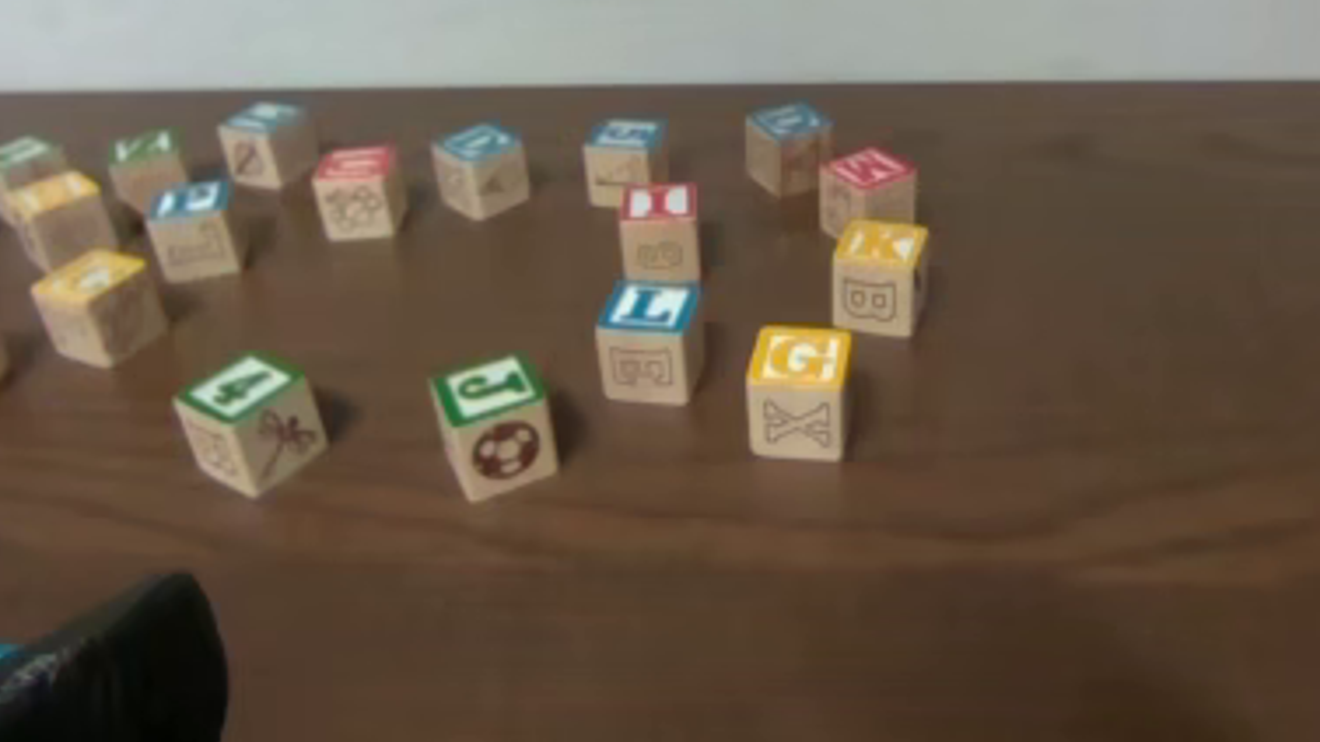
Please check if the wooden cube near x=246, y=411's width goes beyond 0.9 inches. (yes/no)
Yes.
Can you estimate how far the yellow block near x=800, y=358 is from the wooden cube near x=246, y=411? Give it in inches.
Approximately 6.7 inches.
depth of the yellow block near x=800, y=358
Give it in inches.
Approximately 14.0 inches.
